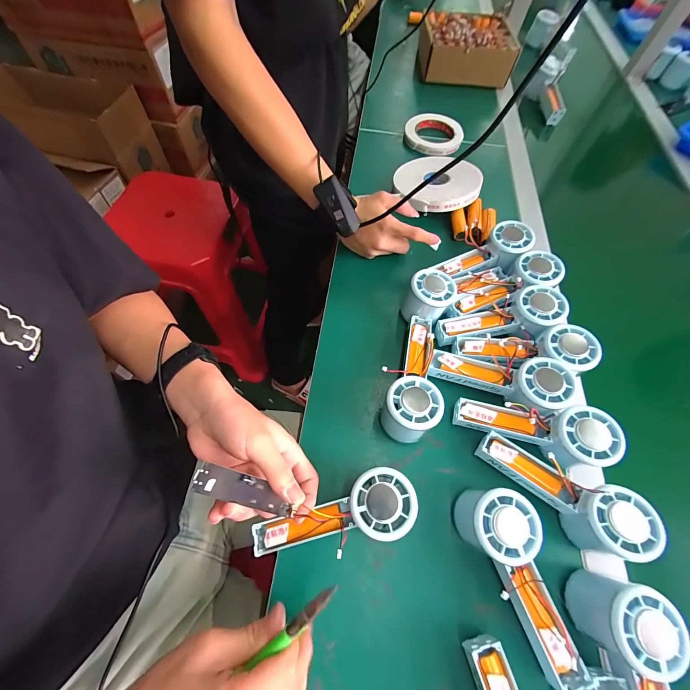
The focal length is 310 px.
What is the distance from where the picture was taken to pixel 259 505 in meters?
0.263

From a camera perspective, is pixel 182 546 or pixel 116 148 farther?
pixel 116 148

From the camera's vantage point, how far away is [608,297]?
117.1cm

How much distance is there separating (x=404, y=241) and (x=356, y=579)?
410 mm

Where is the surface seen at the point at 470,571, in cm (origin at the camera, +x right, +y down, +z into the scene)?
(12.0, 21.5, 29.9)

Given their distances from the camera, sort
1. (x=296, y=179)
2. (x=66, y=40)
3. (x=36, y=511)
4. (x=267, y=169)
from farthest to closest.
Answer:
(x=66, y=40) → (x=267, y=169) → (x=296, y=179) → (x=36, y=511)

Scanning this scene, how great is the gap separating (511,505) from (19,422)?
0.386 meters

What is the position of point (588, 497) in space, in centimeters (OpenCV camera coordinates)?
(22.3, 14.0, 28.7)

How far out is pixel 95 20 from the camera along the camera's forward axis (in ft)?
2.634

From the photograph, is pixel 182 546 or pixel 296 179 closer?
pixel 182 546

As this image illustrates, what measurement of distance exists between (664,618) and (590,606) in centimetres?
4.8

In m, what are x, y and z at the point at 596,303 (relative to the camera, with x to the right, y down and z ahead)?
(0.970, -0.158, 1.211)

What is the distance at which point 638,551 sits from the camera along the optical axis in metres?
0.261

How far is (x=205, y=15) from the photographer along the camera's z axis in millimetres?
287

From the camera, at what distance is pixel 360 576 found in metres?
0.301

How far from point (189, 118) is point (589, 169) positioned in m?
1.407

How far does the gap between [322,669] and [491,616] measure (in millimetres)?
155

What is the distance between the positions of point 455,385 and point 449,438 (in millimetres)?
63

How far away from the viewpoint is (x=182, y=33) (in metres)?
0.315

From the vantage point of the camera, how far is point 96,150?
0.849 m

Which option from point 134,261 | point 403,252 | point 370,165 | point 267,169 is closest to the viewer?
point 134,261

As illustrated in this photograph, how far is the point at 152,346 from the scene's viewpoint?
1.110 ft

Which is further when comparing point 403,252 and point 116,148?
point 116,148
